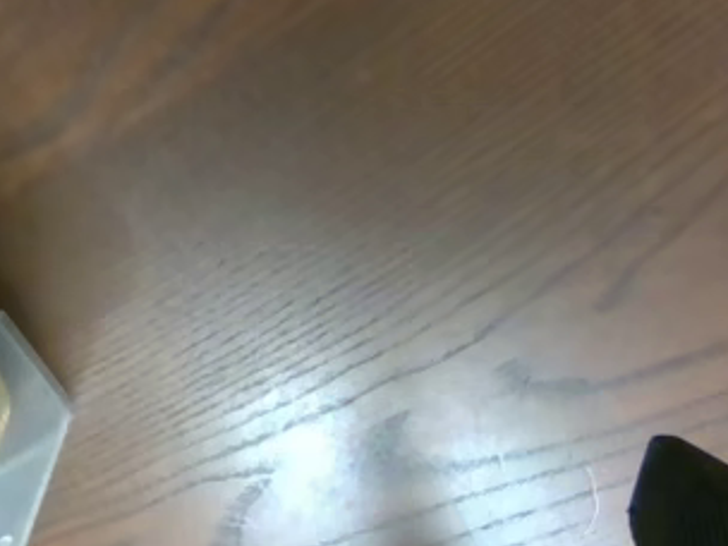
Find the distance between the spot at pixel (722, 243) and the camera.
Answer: 0.356 meters
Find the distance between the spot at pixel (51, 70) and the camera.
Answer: 0.312 meters
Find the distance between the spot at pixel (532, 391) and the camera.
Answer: 0.377 meters
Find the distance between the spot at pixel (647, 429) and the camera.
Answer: 0.386 meters
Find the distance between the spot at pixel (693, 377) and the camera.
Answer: 0.378 meters
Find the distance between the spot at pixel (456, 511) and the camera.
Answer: 0.398 meters
